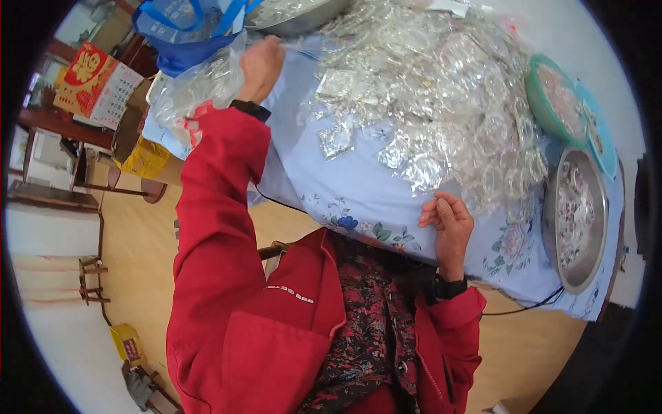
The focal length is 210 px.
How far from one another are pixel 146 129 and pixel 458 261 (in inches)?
39.28

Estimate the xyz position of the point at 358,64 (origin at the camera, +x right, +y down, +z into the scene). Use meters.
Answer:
(0.056, -0.282, 0.353)

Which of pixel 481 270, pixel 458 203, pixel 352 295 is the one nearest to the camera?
pixel 352 295

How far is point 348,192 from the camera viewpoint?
37.3 centimetres

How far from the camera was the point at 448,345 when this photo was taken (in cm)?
24.8

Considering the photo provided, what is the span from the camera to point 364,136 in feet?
1.232

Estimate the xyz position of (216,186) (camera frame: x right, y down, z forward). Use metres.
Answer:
(-0.164, -0.029, 0.275)

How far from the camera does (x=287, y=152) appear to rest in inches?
15.78

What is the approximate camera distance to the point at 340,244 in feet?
1.686

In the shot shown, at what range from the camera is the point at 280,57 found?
299mm

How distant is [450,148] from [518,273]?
1.058 feet

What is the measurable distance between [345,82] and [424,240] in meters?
0.332

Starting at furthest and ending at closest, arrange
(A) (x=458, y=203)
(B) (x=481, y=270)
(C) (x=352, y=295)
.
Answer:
(B) (x=481, y=270) → (A) (x=458, y=203) → (C) (x=352, y=295)

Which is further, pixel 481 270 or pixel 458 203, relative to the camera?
pixel 481 270

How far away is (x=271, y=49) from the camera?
27.4 cm

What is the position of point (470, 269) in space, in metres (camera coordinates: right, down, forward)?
(0.278, 0.125, 0.336)

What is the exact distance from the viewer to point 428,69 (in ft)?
1.013

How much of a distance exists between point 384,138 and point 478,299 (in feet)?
1.142

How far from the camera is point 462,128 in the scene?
11.64 inches

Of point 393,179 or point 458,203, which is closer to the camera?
point 458,203

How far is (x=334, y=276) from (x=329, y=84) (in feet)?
1.149

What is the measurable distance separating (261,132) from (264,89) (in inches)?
3.08
